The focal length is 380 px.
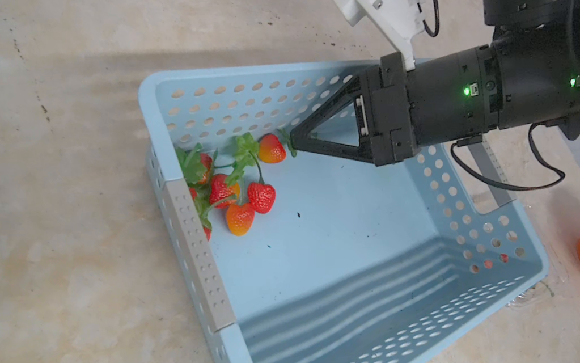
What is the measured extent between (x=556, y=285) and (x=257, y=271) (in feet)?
1.305

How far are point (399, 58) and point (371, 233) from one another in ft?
0.497

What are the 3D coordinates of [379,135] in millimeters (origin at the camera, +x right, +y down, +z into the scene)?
(61, -27, 268)

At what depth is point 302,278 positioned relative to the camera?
30.3cm

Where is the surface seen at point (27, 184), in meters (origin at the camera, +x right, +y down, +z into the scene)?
(-0.171, 0.002, 0.241)

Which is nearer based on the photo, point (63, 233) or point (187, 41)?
point (63, 233)

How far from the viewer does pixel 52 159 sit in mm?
255

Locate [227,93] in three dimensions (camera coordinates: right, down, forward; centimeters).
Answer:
(-4.2, -5.3, 25.8)

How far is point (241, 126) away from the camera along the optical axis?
0.299 metres

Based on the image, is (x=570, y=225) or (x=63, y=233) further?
(x=570, y=225)

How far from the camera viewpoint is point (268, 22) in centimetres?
41.9

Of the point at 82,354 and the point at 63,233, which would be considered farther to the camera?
the point at 63,233

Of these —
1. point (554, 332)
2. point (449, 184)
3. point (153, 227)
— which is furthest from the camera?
point (554, 332)

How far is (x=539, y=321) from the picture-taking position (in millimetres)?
429

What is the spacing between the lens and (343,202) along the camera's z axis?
0.356 metres

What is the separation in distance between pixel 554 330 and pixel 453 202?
206 millimetres

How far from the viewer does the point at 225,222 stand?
28.9 cm

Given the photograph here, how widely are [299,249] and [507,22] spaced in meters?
0.197

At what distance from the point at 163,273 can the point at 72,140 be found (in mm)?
110

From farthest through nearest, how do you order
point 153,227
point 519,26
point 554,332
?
point 554,332, point 153,227, point 519,26

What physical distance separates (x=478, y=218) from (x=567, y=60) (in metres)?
0.162

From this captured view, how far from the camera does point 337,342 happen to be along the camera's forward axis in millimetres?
291

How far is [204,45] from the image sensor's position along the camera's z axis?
364 millimetres
